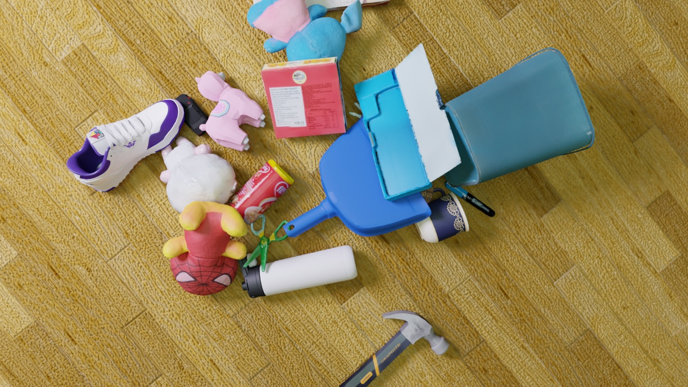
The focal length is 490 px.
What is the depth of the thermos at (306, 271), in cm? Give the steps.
Edge pixels: (242, 283), (355, 261)
Physical size across the view ≈ 23.1 cm
Size in the image = √((355 - 242)² + (283 - 261)²) = 115 px
Distance from the camera = focal length × physical size / size in the image = 490 × 23.1 / 115 = 98.4 cm
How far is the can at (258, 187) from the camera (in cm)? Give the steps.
Edge pixels: (239, 213), (284, 169)
Physical size across the view ≈ 12.4 cm
Size in the image = √((284 - 239)² + (213 - 169)²) = 63 px
Distance from the camera = focal length × physical size / size in the image = 490 × 12.4 / 63 = 96.4 cm
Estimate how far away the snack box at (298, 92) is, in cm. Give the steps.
Edge pixels: (267, 100), (341, 91)
Physical size across the view ≈ 14.5 cm
Size in the image = √((341 - 267)² + (100 - 91)²) = 75 px
Distance from the camera = focal length × physical size / size in the image = 490 × 14.5 / 75 = 94.7 cm
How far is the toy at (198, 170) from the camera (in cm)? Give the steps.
Edge pixels: (160, 175), (235, 175)
Physical size across the view ≈ 14.8 cm
Size in the image = 235 - 160 = 75 px
Distance from the camera = focal length × physical size / size in the image = 490 × 14.8 / 75 = 96.7 cm
